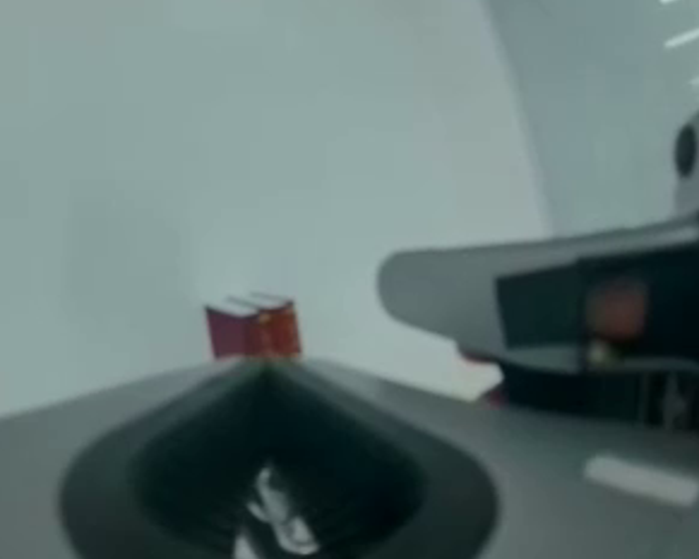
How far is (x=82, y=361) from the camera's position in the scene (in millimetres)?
504

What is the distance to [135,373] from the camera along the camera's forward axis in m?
0.567

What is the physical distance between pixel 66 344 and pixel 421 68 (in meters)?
1.292

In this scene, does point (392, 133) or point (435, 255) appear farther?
point (392, 133)

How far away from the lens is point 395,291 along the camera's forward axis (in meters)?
0.129

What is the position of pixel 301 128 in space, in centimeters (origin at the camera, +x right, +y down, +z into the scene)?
(-10.4, -35.1, 78.9)

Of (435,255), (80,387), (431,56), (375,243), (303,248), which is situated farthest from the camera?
(431,56)

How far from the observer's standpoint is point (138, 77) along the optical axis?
0.524m

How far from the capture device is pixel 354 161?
90.3 centimetres

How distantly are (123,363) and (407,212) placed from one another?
31.77 inches

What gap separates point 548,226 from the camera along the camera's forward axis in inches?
41.96

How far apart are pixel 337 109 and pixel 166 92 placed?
450 mm

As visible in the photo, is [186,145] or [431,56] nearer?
[186,145]

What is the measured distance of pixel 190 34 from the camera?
0.587 m

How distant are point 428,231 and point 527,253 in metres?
1.047

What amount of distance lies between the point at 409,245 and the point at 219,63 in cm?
70.0

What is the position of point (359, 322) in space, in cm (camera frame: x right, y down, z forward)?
(2.4, 10.6, 91.6)

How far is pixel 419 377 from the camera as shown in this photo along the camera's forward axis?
3.548 feet

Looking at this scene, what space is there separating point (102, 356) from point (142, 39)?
0.610 meters

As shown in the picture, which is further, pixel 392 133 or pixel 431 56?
pixel 431 56

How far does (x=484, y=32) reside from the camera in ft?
3.222

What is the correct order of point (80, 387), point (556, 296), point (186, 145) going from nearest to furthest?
point (556, 296)
point (80, 387)
point (186, 145)

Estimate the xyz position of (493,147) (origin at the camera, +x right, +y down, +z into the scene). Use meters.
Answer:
(0.468, -0.392, 1.092)
